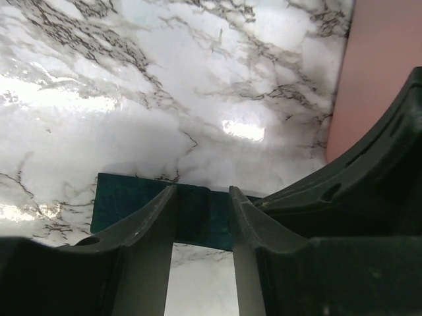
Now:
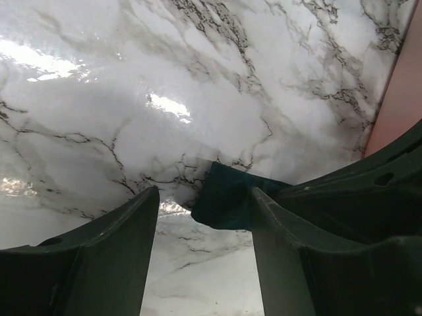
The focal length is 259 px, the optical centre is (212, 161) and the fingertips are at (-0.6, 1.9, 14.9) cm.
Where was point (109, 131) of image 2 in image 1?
[13, 165]
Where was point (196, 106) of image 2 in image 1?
[100, 130]
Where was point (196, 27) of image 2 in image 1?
[86, 57]
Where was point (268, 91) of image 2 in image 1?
[183, 103]
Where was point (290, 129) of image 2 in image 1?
[219, 136]
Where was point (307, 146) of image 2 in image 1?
[246, 150]
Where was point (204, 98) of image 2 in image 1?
[108, 121]
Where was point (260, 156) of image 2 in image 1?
[188, 168]
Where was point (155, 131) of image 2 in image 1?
[61, 159]
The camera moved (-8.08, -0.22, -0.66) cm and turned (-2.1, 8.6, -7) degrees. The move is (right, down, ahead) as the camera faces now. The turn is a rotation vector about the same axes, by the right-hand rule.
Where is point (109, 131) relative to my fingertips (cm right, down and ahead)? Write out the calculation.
Same point in image 1: (13, 165)
Lens distortion: small
Without the rotation = (13, 165) rotated by (2.1, -8.6, 7) degrees = (-56, 125)
Disparity in x = -56 - 109 = -165 px
Pixels from centre = -56 - 212 = -268 px
Depth = (focal length · move right - pixels from centre · move ahead) / disparity = (259 · (-8.08) - (-268) · (-0.66)) / (-165) = (-2092.72 - 176.88) / (-165) = -2269.6 / (-165) = 13.8 cm
Right of the camera = (x - centre x) · depth / focal length = (109 - 212) · 13.8 / 259 = -5.5 cm
Down from the camera = (y - centre y) · depth / focal length = (131 - 161) · 13.8 / 259 = -1.6 cm
Offset = (right, down, depth) - fingertips = (-5.5, -1.6, 13.8) - (-0.6, 1.9, 14.9) = (-4.9, -3.5, -1.1) cm
If I closed now, would that point be between the fingertips? no
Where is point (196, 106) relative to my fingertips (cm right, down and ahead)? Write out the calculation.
Same point in image 1: (100, 130)
Lens distortion: small
Without the rotation = (100, 130) rotated by (2.1, -8.6, 7) degrees = (55, 100)
Disparity in x = 55 - 196 = -141 px
Pixels from centre = 55 - 212 = -157 px
Depth = (focal length · move right - pixels from centre · move ahead) / disparity = (259 · (-8.08) - (-157) · (-0.66)) / (-141) = (-2092.72 - 103.62) / (-141) = -2196.34 / (-141) = 15.6 cm
Right of the camera = (x - centre x) · depth / focal length = (196 - 212) · 15.6 / 259 = -1.0 cm
Down from the camera = (y - centre y) · depth / focal length = (106 - 161) · 15.6 / 259 = -3.3 cm
Offset = (right, down, depth) - fingertips = (-1.0, -3.3, 15.6) - (-0.6, 1.9, 14.9) = (-0.4, -5.2, 0.7) cm
If I closed now, would that point be between the fingertips? no
